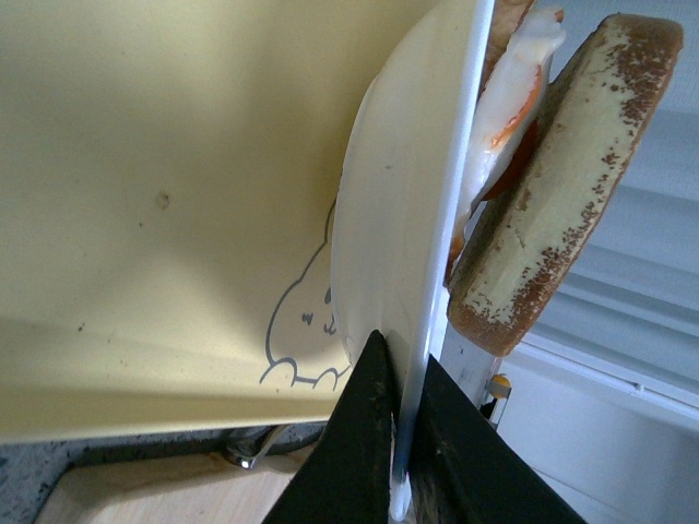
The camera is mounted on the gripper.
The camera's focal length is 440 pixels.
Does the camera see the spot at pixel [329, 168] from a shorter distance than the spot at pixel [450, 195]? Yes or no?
No.
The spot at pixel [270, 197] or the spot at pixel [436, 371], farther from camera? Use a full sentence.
In this photo, of the spot at pixel [270, 197] and the spot at pixel [436, 371], the more distant one is the spot at pixel [270, 197].
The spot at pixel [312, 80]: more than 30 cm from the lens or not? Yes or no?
No.
